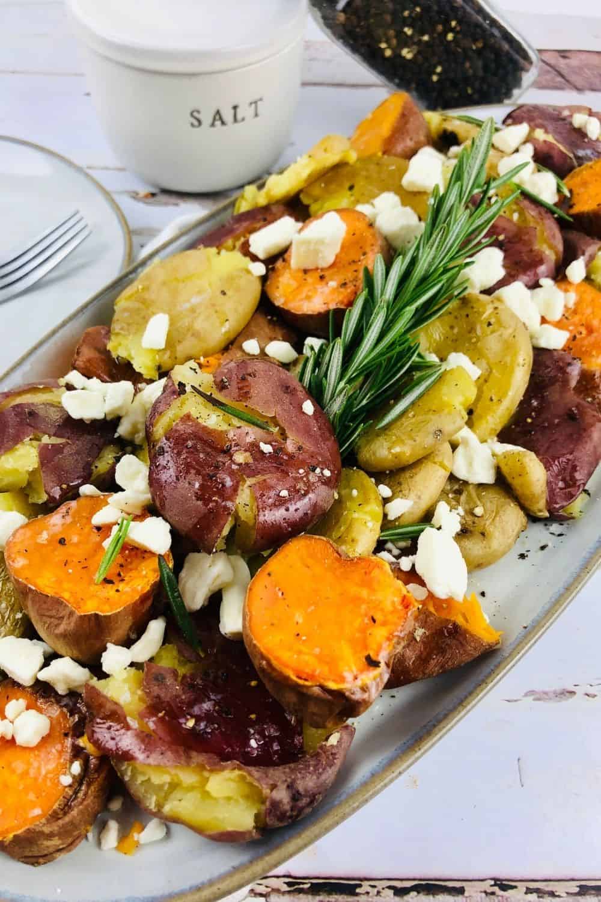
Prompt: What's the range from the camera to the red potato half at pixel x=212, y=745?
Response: Roughly 309 millimetres

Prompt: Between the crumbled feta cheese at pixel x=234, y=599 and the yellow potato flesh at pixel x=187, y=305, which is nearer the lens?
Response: The crumbled feta cheese

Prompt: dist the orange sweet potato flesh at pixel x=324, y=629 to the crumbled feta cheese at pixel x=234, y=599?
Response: Roughly 28 millimetres

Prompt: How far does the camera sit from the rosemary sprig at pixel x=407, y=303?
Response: Roughly 373 millimetres

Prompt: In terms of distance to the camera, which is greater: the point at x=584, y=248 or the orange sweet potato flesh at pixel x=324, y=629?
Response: The point at x=584, y=248

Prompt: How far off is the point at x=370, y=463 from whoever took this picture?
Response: Roughly 355 millimetres

